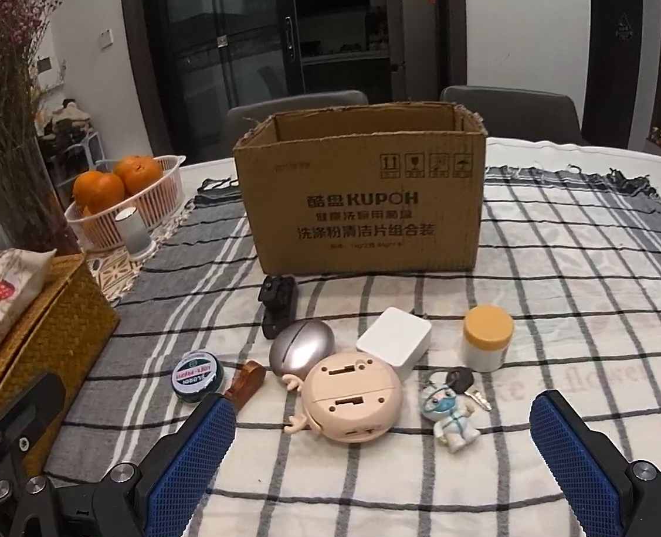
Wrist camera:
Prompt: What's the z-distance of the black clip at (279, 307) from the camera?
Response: About 33.1 cm.

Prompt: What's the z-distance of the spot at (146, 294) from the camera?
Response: About 42.0 cm.

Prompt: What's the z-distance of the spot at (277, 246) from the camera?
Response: About 37.2 cm.

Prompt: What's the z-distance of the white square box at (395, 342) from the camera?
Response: About 27.4 cm.

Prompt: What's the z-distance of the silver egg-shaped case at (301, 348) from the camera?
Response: About 27.6 cm.

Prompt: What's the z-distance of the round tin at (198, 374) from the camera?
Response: About 28.2 cm.

